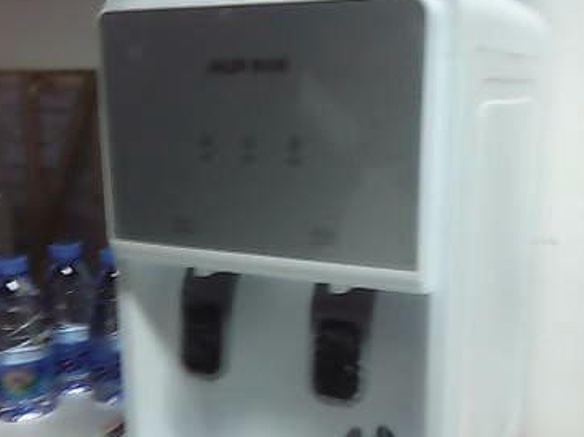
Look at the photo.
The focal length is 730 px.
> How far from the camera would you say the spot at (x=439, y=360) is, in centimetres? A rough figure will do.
~42 centimetres
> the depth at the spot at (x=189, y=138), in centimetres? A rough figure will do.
~46 centimetres
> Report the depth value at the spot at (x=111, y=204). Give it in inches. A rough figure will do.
~20 inches
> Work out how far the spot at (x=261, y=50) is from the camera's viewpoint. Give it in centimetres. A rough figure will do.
~42 centimetres
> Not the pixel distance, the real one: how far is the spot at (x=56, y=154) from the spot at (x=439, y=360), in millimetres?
~1700 millimetres
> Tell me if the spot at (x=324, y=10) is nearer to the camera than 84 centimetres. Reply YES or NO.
YES
